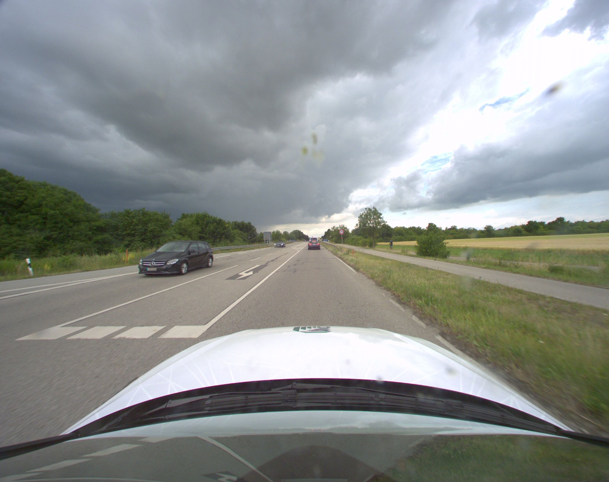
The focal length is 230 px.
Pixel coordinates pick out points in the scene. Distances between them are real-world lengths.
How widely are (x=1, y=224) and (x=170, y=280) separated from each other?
23.0 m

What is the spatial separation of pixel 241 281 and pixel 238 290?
160 cm

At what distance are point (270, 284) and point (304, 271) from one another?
309 centimetres

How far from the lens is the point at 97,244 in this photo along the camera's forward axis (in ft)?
78.3

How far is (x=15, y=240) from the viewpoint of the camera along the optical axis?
60.2ft

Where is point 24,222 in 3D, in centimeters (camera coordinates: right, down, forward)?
(-2416, -138, 1936)

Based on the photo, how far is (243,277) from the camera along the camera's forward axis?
9.44m

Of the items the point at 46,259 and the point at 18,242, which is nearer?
the point at 46,259

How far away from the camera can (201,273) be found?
10.8 metres

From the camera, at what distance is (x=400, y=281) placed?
6.79 metres

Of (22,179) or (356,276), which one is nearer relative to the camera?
(356,276)

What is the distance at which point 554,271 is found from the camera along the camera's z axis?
9.16m

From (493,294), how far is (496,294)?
0.72 feet

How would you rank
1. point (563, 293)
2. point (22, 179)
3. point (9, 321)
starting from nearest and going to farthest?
point (9, 321), point (563, 293), point (22, 179)

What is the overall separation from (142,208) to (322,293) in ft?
99.6

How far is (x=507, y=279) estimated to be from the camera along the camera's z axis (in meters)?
8.11

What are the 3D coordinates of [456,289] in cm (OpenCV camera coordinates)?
(374, 124, 578)

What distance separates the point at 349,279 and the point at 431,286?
3.04 metres

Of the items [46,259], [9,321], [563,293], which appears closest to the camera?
[9,321]

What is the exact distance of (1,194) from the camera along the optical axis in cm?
1928

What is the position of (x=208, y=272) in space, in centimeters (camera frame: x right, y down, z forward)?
(-479, 156, 1092)

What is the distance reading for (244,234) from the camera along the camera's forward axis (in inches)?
2551

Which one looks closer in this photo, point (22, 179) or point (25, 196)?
point (25, 196)
